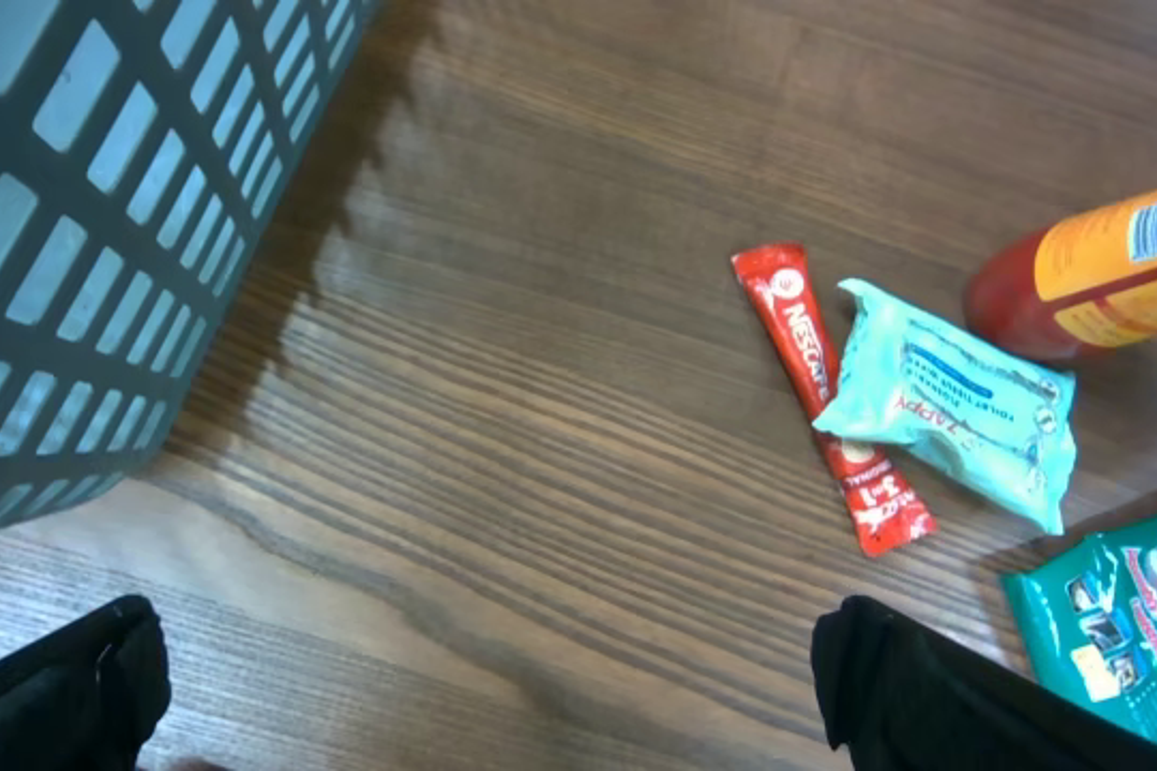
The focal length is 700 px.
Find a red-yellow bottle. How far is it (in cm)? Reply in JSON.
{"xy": [1078, 292], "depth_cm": 28.4}
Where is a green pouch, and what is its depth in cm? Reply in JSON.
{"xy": [1095, 602], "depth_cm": 31.2}
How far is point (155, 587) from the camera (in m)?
0.305
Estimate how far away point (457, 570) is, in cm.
31.3
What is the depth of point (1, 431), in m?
0.182
